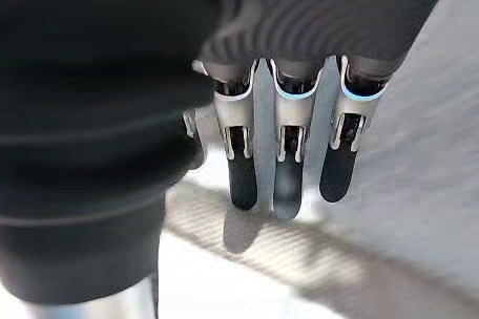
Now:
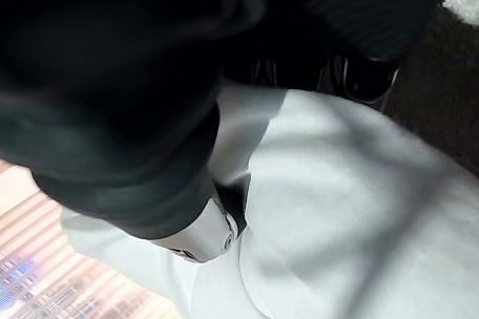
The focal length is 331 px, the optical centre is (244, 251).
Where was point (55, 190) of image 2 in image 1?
on the gripper
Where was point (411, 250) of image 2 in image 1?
out of view
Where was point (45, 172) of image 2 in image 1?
on the gripper
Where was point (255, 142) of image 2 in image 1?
out of view
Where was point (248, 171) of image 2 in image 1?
out of view
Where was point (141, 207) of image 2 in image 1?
moved
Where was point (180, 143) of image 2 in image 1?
on the gripper
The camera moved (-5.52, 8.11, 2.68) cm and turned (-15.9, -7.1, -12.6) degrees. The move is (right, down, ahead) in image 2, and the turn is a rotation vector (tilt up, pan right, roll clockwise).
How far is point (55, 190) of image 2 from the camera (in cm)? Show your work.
Match in image 1: it moves with the camera, so can't triangulate
Depth by eye ≈ 6.6 cm
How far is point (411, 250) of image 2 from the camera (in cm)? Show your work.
Match in image 1: out of view, so can't triangulate
Depth by eye ≈ 7.8 cm
